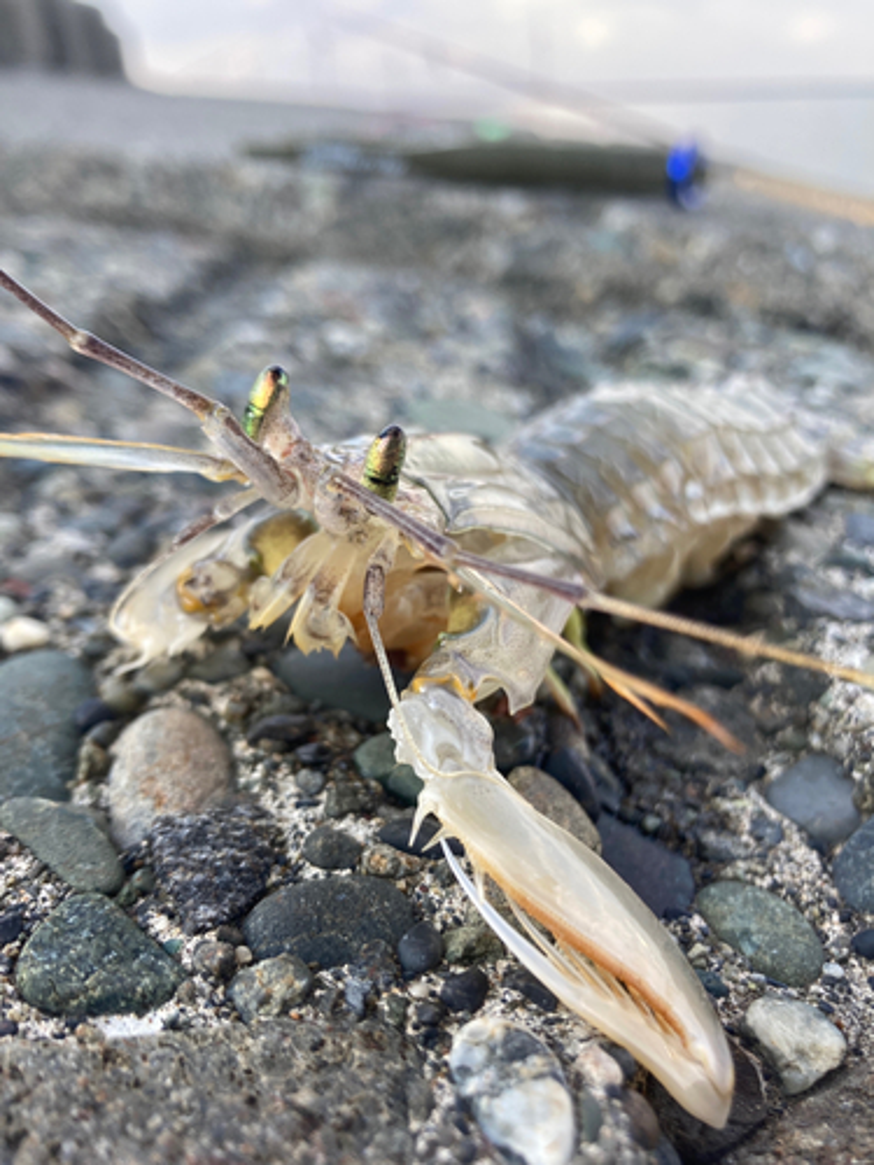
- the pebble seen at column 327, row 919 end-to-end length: 19 mm
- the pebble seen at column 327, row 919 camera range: 125 mm
